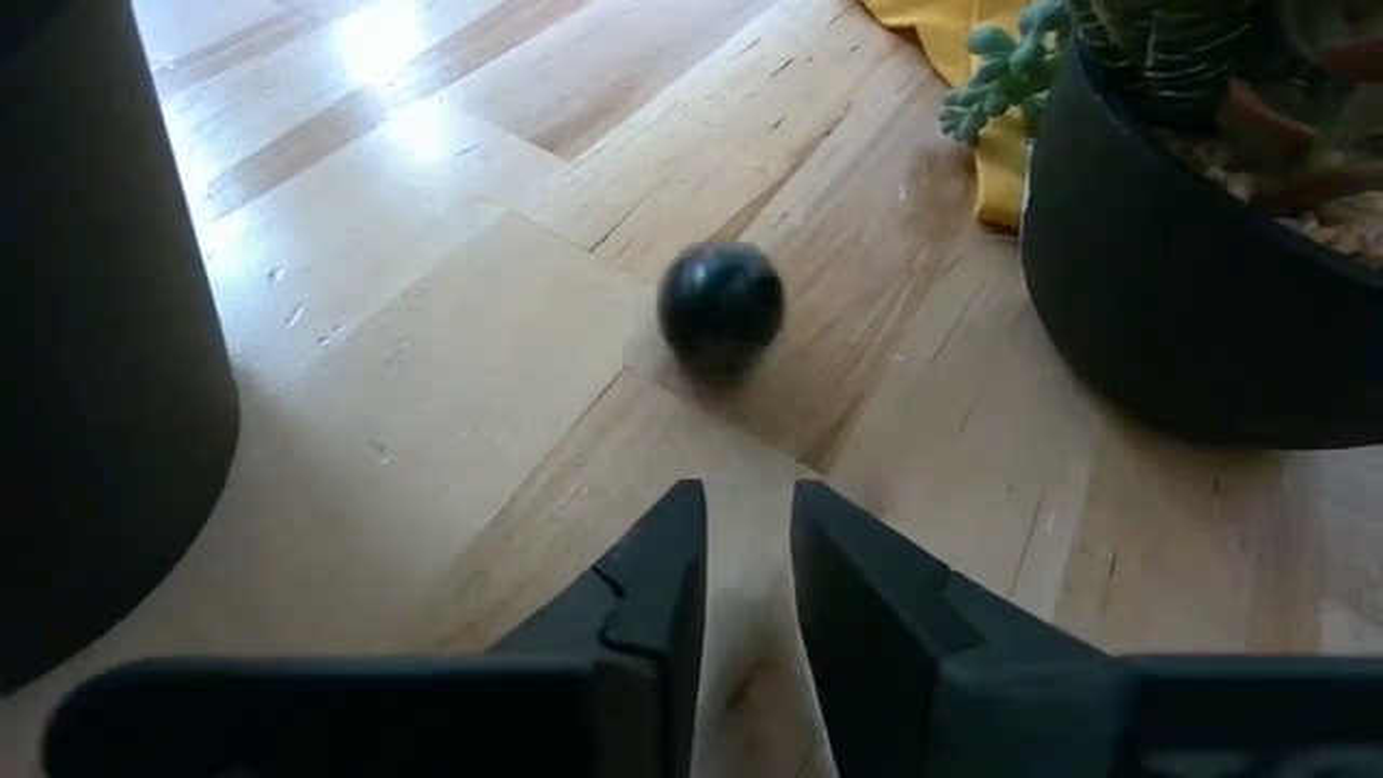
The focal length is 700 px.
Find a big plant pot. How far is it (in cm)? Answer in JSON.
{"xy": [1213, 316], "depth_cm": 11.4}
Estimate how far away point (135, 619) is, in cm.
9.9
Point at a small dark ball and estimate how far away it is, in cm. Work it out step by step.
Location: (722, 284)
Edges: (720, 243), (720, 379)
Span in pixels = 379 - 243 = 136 px
Actual span ~ 2.7 cm
Distance from the camera = focal length * actual span / span in pixels = 700 * 2.7 / 136 = 13.9 cm
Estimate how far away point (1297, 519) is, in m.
0.138
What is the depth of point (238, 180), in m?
0.152
